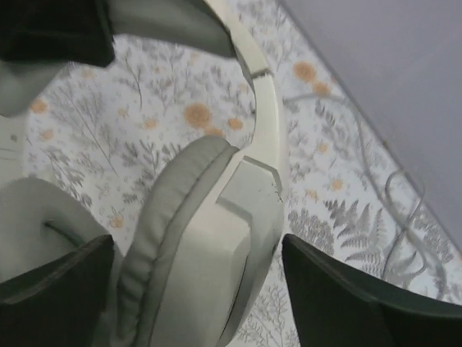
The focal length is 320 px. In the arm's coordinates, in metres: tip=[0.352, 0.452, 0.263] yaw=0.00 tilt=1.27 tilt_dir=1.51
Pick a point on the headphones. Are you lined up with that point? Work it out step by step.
Headphones: pixel (189, 277)
Spot straight below the gripper: (196, 242)
Error right in the image ~ -0.006 m
Error up in the image ~ -0.020 m
Image right, in the arm's axes = (cos(yaw), sin(yaw)) = (cos(0.00), sin(0.00)) = (1.000, 0.000)
Image up, in the arm's axes = (-sin(yaw), cos(yaw)) = (0.000, 1.000)
Move = error right * image right + error up * image up = -0.006 * (1.000, 0.000) + (-0.020) * (0.000, 1.000) = (-0.006, -0.020) m
New position = tip + move = (0.352, 0.452) + (-0.006, -0.020) = (0.346, 0.432) m
Length of the move = sqrt((-0.006)**2 + (-0.020)**2) = 0.021 m
Lined up (within 0.02 m)? 0.021 >= 0.02, so no
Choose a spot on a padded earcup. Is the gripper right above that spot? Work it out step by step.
Padded earcup: pixel (189, 177)
Spot straight below the gripper: (196, 242)
Error right in the image ~ -0.007 m
Error up in the image ~ 0.019 m
Image right, in the arm's axes = (cos(yaw), sin(yaw)) = (cos(0.00), sin(0.00)) = (1.000, 0.000)
Image up, in the arm's axes = (-sin(yaw), cos(yaw)) = (0.000, 1.000)
Move = error right * image right + error up * image up = -0.007 * (1.000, 0.000) + 0.019 * (0.000, 1.000) = (-0.007, 0.019) m
New position = tip + move = (0.352, 0.452) + (-0.007, 0.019) = (0.345, 0.471) m
Length of the move = sqrt((-0.007)**2 + 0.019**2) = 0.02025 m
Lined up (within 0.02 m)? 0.02025 >= 0.02, so no
